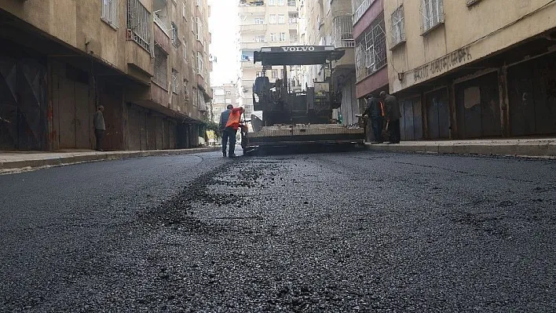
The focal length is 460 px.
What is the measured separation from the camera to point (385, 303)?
1.49m

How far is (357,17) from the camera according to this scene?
22703mm

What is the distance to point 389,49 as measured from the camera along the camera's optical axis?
726 inches

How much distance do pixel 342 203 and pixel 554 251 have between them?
1.53 m

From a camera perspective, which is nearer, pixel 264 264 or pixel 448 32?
pixel 264 264

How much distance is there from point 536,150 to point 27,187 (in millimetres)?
6878

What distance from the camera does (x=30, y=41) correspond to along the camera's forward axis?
1156cm

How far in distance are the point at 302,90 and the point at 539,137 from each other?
6.08 meters

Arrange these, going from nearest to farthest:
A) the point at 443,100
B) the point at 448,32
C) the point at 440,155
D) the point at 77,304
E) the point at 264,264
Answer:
the point at 77,304 → the point at 264,264 → the point at 440,155 → the point at 448,32 → the point at 443,100

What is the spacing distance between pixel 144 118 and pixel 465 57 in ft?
53.8

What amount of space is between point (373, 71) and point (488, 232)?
19.5 meters

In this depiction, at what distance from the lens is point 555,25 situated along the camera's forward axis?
8758 mm

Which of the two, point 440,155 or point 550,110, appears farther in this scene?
point 550,110

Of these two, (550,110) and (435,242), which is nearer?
(435,242)

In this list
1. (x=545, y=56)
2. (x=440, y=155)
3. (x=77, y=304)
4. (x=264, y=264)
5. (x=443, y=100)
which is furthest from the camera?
(x=443, y=100)

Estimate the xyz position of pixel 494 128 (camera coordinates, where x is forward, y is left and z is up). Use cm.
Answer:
(1339, -626, 82)

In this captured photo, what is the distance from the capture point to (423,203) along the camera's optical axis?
3252 millimetres

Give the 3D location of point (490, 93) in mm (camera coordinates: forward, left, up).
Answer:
(13477, -6186, 1830)

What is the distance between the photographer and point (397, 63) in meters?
17.8

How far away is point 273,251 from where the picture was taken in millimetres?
2139

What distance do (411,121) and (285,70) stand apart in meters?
8.00

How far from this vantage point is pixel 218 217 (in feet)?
9.70

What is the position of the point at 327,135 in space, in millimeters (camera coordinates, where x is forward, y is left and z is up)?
(11922, -1264, 546)
